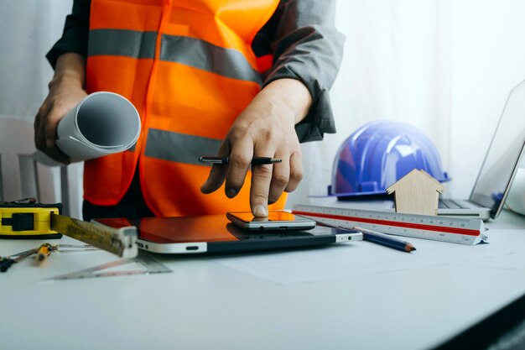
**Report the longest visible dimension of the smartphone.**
11.4 centimetres.

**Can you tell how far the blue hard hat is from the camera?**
137.4 centimetres.

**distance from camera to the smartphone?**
75.1 centimetres.

